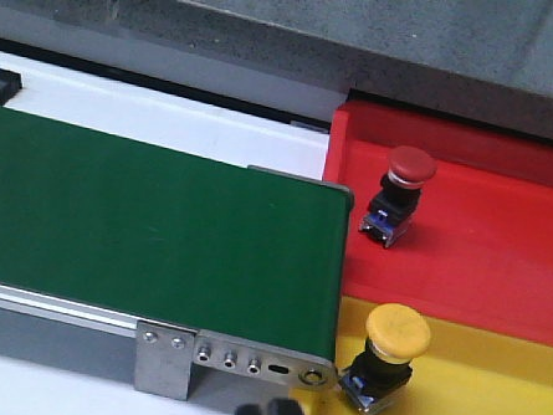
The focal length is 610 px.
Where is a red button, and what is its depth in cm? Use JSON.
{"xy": [413, 167], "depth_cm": 45.5}
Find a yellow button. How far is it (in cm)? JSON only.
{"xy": [399, 334], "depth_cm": 34.6}
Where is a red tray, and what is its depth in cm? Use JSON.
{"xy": [534, 241], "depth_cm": 54.2}
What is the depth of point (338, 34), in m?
0.536
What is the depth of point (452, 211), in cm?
55.1
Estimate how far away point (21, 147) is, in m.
0.405
